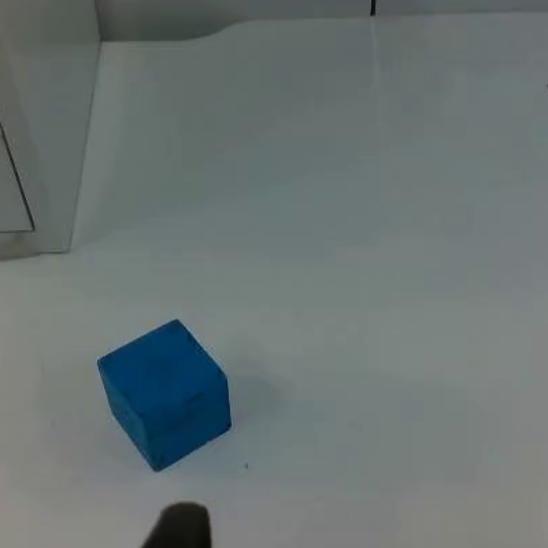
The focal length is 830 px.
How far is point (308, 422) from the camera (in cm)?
46.0
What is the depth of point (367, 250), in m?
0.543
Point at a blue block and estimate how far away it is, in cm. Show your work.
Position in the image: (163, 392)
Opposite edges: (136, 339), (200, 446)
Size in pixels = √((200 - 136)² + (446 - 339)²) = 125 px
True size ≈ 6.7 cm
Depth = focal length × true size / size in pixels = 830 × 6.7 / 125 = 44.5 cm
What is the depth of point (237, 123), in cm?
63.4
